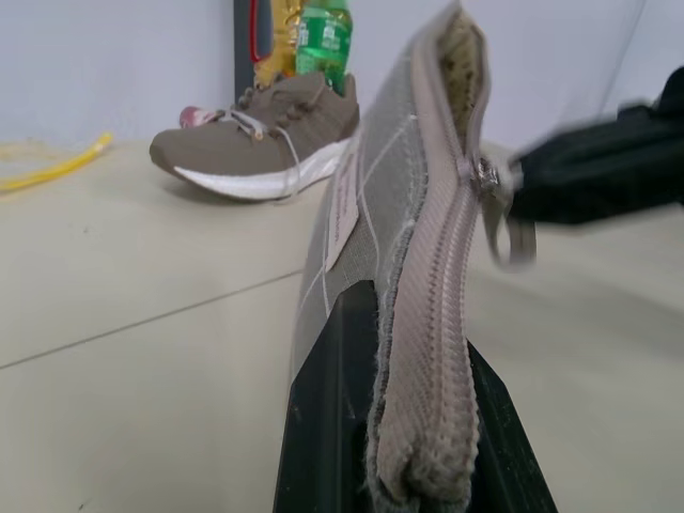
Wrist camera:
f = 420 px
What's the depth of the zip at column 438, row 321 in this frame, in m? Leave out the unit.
0.061
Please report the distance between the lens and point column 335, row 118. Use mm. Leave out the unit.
466
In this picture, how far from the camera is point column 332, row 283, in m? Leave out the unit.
0.119
